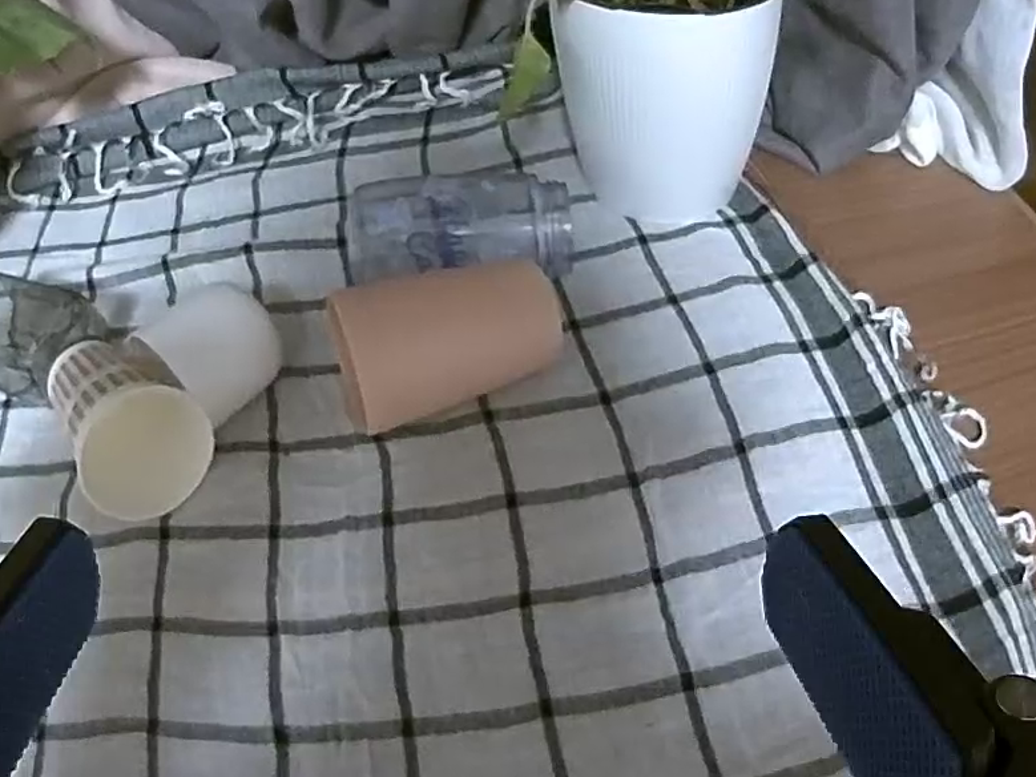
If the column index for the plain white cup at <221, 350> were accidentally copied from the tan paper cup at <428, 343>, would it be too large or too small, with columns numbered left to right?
too large
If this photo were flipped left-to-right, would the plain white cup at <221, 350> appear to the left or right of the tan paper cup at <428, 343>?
right
